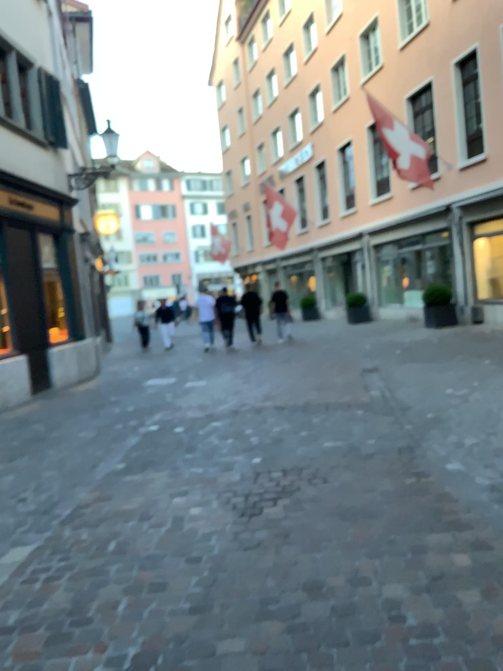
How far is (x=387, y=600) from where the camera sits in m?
2.29

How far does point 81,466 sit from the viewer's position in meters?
4.73

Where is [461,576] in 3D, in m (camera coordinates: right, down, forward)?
(0.91, 1.07, 2.44)

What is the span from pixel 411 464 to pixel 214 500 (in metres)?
1.42

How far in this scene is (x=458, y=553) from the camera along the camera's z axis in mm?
2656

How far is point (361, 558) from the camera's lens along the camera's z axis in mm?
2662

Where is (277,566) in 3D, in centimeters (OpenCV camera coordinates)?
(13, 112, 265)

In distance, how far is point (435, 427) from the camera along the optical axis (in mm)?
4711

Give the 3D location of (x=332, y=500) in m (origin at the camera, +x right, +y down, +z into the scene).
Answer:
(0.50, 1.05, 3.44)

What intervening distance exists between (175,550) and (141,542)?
0.26 metres

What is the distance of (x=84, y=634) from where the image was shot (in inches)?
89.1

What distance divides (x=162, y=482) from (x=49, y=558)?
115cm

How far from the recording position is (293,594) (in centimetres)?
239

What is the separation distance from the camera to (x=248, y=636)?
6.98ft

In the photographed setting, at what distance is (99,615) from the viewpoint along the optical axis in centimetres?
238
